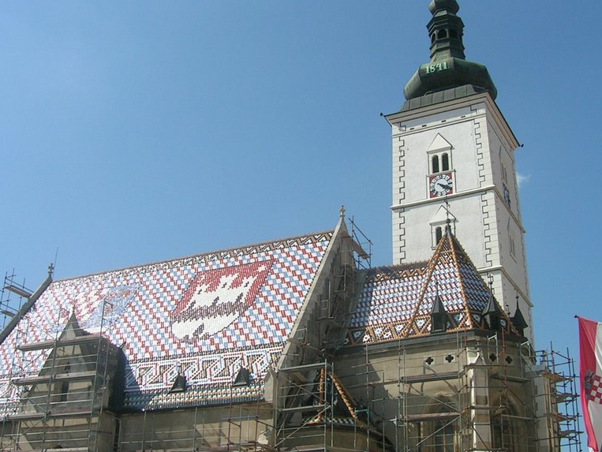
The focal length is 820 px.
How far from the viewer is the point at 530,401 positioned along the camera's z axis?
2463 centimetres

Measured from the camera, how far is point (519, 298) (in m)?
36.0

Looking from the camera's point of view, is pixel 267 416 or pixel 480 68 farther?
pixel 480 68

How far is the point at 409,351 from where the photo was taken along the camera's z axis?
84.9ft

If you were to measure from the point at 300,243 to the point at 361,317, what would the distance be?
14.2ft

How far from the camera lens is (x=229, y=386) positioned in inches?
1037

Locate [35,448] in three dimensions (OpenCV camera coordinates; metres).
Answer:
(-8.89, 7.45, 27.43)

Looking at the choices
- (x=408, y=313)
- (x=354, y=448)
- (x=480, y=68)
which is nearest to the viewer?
(x=354, y=448)

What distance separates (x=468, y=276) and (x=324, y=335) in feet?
17.7

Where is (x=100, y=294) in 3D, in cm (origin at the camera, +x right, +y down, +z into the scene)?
(-837, 287, 3430)

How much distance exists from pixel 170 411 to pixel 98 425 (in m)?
2.36

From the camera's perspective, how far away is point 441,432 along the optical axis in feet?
79.7

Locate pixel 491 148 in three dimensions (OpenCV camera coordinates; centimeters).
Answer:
(877, -357, 3760)

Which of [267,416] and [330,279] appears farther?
[330,279]

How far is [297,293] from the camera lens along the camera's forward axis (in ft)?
95.2

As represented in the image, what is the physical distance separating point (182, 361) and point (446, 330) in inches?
365

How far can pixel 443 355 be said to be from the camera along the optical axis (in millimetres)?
25266

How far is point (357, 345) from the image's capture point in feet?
89.5

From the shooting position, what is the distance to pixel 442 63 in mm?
41917

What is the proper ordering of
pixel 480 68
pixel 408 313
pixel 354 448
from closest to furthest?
pixel 354 448 < pixel 408 313 < pixel 480 68

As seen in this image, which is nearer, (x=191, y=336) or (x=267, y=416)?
(x=267, y=416)

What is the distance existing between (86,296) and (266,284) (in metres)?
9.01

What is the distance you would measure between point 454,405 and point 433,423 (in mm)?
942
